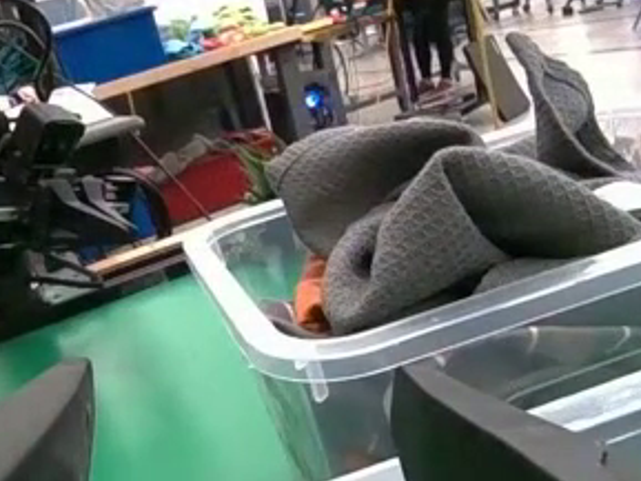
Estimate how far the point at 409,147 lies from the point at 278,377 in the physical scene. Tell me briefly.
Estimated: 123 mm.
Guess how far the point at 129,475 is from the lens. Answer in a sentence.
It's about 448 mm away.
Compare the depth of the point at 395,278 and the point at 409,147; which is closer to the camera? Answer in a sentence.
The point at 395,278 is nearer the lens.
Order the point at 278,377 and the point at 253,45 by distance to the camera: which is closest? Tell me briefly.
Closer: the point at 278,377
